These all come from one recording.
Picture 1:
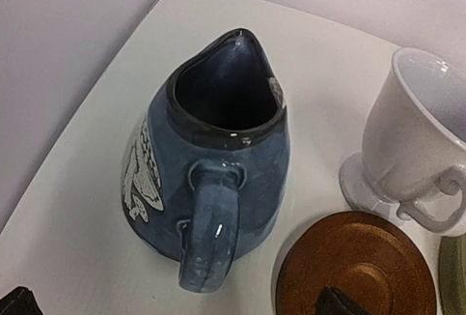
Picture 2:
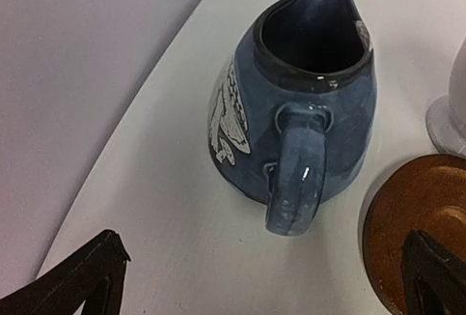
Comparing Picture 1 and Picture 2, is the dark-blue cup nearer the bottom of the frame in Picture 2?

No

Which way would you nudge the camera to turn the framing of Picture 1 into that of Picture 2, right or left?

Left

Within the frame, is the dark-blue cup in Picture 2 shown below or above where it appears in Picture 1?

Above

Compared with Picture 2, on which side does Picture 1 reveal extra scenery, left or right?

Right

